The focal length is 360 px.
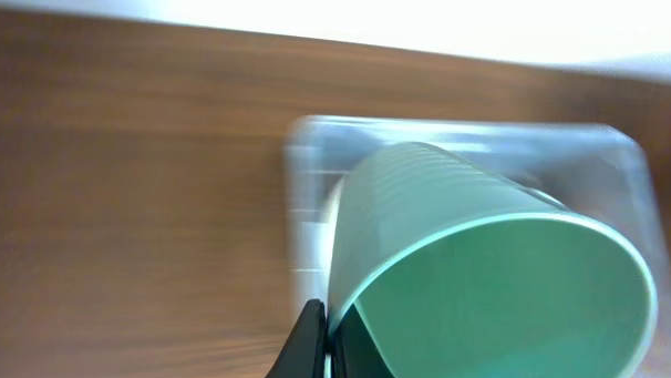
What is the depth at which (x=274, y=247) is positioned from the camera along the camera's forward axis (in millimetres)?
429

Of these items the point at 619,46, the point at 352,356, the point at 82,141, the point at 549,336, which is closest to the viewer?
the point at 352,356

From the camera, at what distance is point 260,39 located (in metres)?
0.487

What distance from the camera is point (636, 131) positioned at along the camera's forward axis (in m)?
0.613

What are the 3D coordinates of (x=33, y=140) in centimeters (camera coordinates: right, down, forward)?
(-33.7, -5.4, 39.5)

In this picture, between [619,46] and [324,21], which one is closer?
[324,21]

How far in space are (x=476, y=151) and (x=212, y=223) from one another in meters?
0.323

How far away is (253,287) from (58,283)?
0.656 ft

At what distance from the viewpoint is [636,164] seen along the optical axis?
1.349 feet

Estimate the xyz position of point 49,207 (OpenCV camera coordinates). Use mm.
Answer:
(-310, 20, 383)

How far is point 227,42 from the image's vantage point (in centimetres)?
47.5

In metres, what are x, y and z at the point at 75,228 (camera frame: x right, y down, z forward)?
(-0.282, 0.043, 0.385)

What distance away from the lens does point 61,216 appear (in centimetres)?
38.4

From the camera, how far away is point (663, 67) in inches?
24.19

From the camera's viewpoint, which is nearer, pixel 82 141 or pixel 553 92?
pixel 82 141

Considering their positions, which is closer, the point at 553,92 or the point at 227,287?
the point at 227,287

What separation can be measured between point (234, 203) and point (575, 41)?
54.4cm

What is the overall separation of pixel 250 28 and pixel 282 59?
0.192ft

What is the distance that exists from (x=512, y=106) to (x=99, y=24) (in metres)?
0.587

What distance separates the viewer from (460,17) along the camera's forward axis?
0.477 meters

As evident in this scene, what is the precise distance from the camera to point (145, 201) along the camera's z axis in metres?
0.408

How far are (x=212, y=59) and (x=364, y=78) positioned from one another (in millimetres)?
207

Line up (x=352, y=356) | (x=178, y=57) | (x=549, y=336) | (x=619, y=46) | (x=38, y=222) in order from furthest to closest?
(x=619, y=46), (x=178, y=57), (x=38, y=222), (x=549, y=336), (x=352, y=356)
